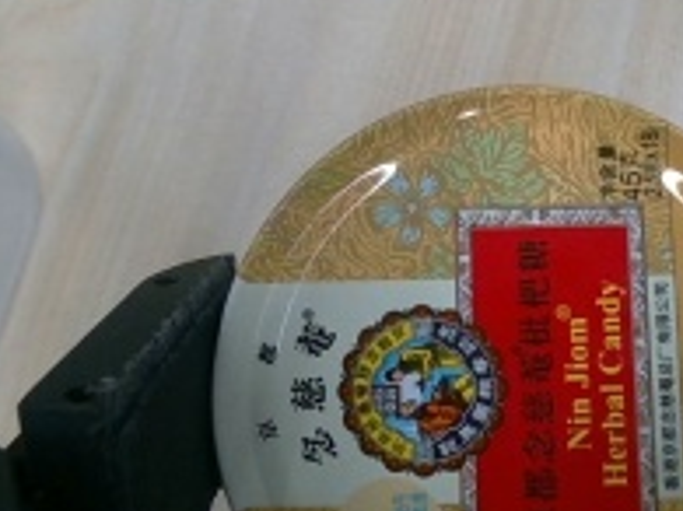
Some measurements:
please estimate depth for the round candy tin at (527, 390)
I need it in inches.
I'd estimate 3.1 inches.
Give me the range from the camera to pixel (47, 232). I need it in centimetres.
19.0 centimetres.
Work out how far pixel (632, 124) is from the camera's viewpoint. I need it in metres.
I'd say 0.079 metres.
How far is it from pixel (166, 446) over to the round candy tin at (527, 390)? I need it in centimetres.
3.7 centimetres or so.
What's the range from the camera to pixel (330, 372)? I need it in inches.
Close to 3.2 inches.
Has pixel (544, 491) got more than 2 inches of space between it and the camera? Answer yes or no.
yes
